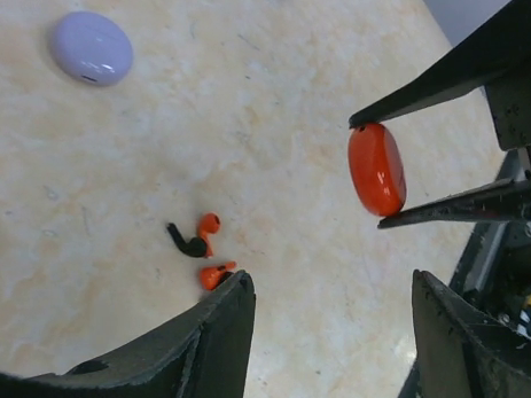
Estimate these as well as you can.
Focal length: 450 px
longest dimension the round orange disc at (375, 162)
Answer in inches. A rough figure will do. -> roughly 2 inches
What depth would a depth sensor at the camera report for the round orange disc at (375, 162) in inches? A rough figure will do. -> roughly 8 inches
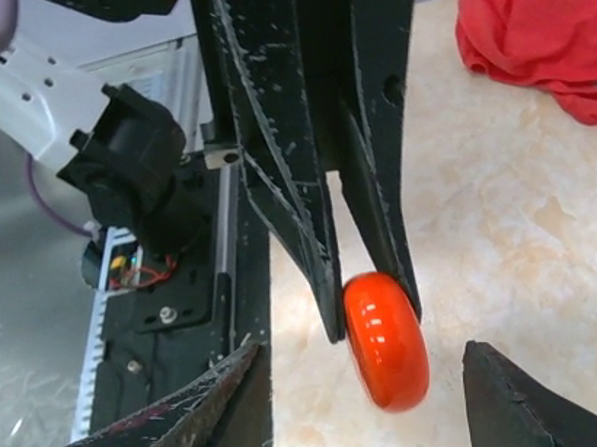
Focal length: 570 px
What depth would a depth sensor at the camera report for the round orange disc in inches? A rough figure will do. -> roughly 7 inches
